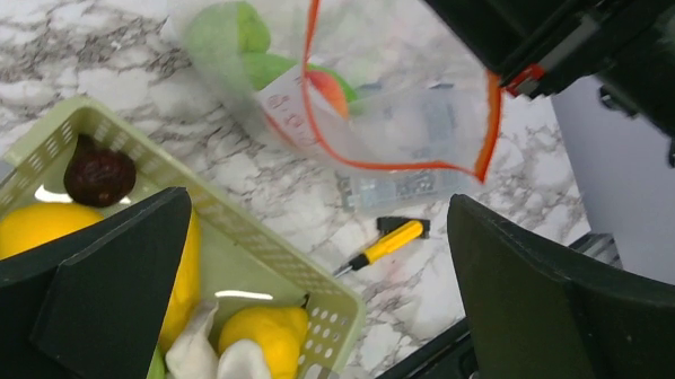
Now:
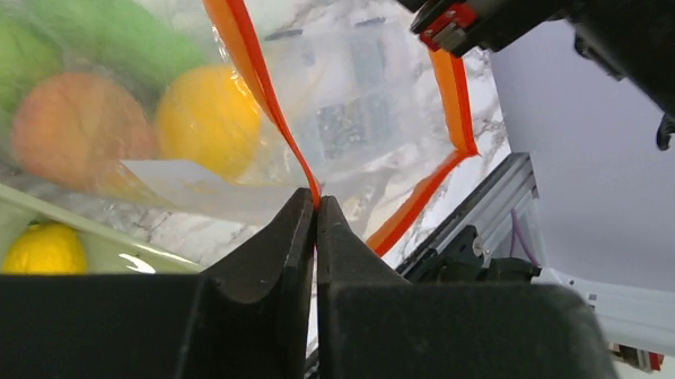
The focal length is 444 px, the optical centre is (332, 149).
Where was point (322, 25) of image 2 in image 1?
[400, 86]
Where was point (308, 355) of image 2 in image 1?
on the gripper
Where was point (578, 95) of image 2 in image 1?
[657, 171]
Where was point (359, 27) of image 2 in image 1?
[433, 89]
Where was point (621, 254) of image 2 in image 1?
out of view
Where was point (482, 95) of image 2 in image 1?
[556, 169]
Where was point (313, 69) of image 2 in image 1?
[390, 121]
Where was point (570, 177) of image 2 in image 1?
[661, 260]
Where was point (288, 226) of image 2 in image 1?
on the gripper
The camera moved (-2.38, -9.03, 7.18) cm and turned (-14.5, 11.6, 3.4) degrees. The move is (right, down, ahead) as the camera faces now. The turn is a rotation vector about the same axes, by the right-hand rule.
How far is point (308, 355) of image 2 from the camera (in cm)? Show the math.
Match in image 1: it moves with the camera, so can't triangulate
Depth ~ 5.2 cm
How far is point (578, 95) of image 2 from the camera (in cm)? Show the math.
Match in image 1: (657, 171)
Lens distortion: small
Corrected for the turn = (657, 171) rotated by (14.5, -11.6, -3.4) degrees = (538, 46)
Disparity in y = 46 - 95 = -49 px
Pixels from centre = 46 - 149 = -103 px
Depth = (focal length * move down - pixels from centre * move ahead) / disparity = (444 * (-9.03) - (-103) * 7.18) / (-49) = (-4009.32 - (-739.54)) / (-49) = -3269.78 / (-49) = 66.7 cm
